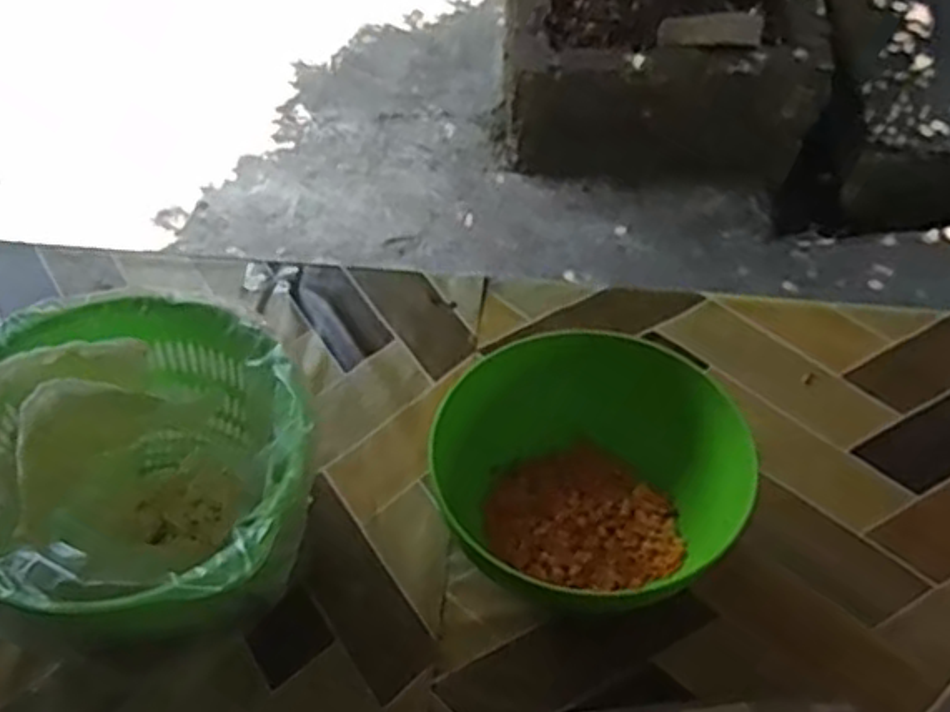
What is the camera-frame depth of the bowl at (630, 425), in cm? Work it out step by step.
Edges: (427, 471), (760, 471)
Real size parallel to the image plane: about 21.0 cm
Size in the image = 760 - 427 = 333 px
Focal length: about 940 px
Distance = focal length * real size / size in the image = 940 * 21.0 / 333 = 59.3 cm
